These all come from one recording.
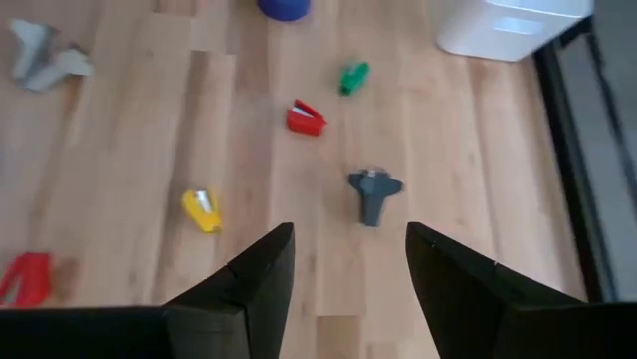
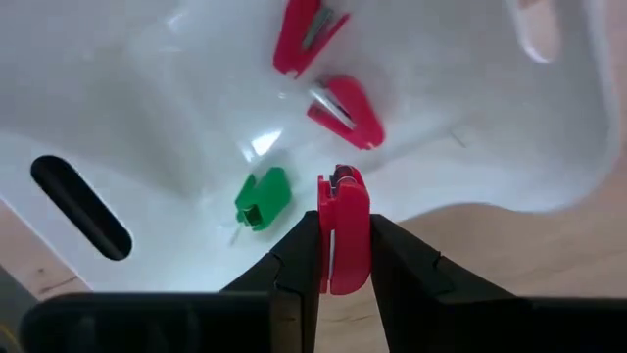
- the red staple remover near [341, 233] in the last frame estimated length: 4.2 centimetres
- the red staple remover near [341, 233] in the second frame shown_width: 1.4 centimetres
